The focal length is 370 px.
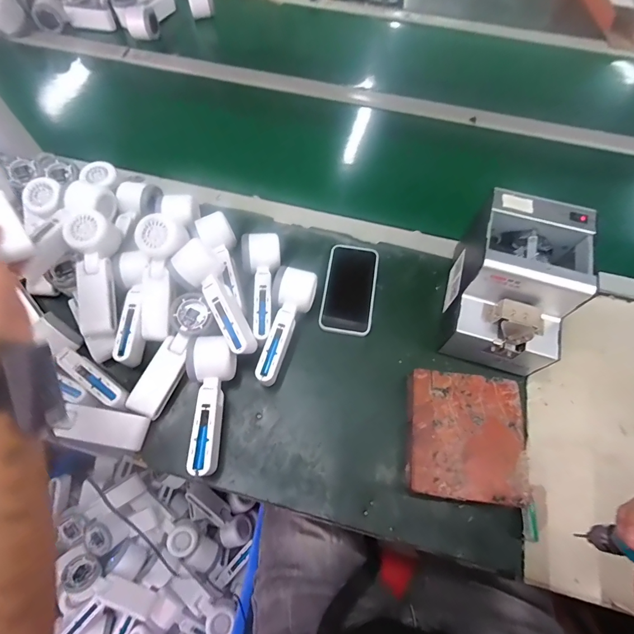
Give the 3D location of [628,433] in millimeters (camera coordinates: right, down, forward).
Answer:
(398, 149, 469)

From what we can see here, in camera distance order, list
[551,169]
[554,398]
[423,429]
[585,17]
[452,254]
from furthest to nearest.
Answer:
[585,17] → [551,169] → [452,254] → [554,398] → [423,429]

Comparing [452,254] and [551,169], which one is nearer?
[452,254]

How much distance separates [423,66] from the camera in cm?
100.4

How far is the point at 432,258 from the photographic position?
0.565 metres

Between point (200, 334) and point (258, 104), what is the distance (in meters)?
0.590

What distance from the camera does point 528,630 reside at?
49.7 cm

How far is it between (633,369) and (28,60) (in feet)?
4.464

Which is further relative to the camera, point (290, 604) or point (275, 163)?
point (275, 163)

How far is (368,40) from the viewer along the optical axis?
0.965 m

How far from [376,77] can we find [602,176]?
637 millimetres

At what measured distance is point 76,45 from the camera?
81.9 cm

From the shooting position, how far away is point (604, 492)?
0.439 m

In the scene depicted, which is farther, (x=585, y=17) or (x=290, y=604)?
(x=585, y=17)

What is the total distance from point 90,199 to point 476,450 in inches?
23.56

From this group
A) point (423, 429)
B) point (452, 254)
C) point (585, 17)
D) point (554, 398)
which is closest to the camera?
point (423, 429)

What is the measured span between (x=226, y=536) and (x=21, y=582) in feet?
1.772

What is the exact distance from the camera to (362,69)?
1033 millimetres

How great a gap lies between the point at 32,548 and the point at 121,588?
1.550 feet

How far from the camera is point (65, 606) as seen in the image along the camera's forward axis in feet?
2.050

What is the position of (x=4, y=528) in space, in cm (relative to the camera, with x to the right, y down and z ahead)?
(-22.7, 15.4, 26.8)

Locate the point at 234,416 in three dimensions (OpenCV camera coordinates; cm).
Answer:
(-10.6, 12.7, 47.2)

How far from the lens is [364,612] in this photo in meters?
0.519
